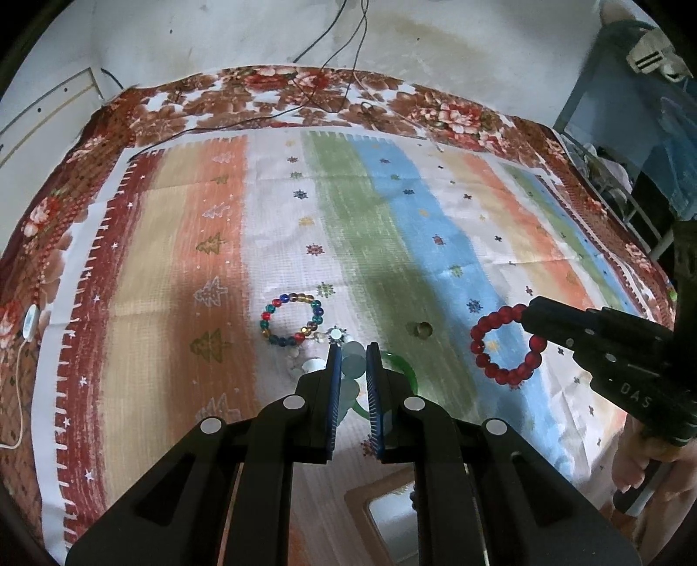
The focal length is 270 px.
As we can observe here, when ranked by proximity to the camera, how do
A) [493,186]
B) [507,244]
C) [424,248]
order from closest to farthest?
[424,248], [507,244], [493,186]

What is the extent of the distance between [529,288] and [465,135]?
64.9 cm

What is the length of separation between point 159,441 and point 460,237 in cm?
48.2

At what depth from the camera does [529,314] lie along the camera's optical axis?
0.467 ft

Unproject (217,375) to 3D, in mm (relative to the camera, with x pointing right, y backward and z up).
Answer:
(-127, -218, -82)

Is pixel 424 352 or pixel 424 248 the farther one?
pixel 424 248

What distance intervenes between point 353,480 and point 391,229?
327mm

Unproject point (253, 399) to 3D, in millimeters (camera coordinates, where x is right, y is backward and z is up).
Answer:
(-89, -215, -100)

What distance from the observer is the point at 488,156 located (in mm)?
714

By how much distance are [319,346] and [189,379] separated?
0.443ft

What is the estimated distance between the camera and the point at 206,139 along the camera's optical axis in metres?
0.445

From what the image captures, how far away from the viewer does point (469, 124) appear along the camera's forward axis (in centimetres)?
76.4

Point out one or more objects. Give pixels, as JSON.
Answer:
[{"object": "small ring", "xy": [421, 330]}, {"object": "pale blue bead bracelet", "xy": [354, 365]}, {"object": "multicoloured bead bracelet", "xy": [293, 319]}, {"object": "red bracelet", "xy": [505, 344]}, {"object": "green bangle", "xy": [403, 368]}]

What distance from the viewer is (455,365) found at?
0.919ft

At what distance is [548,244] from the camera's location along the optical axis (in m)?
0.492

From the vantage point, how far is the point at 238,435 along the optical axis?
6.7cm

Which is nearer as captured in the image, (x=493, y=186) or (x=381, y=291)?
(x=381, y=291)

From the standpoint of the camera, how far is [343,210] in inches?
15.35
